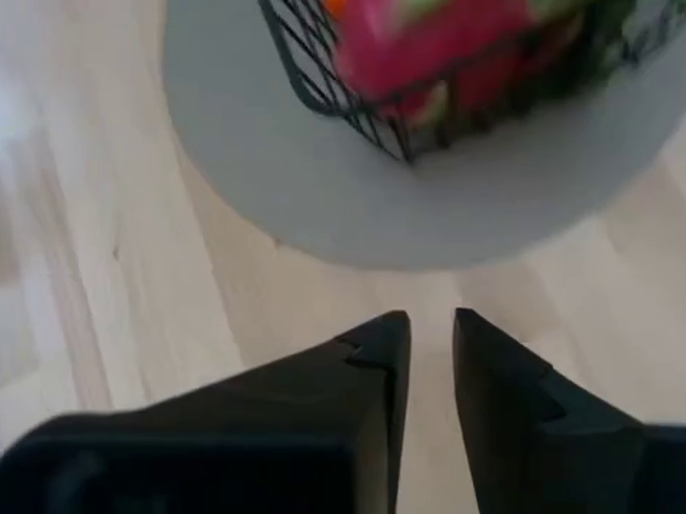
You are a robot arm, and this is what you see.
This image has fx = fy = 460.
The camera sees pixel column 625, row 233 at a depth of 255 millimeters.
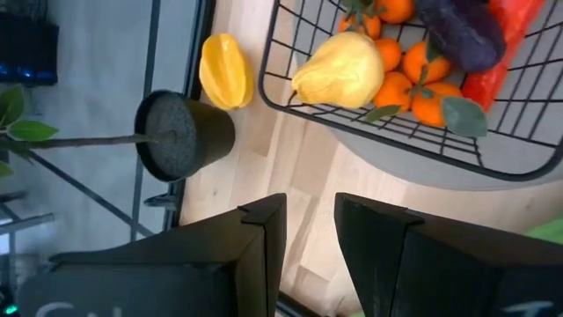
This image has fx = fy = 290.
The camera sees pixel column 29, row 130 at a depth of 266 millimeters.
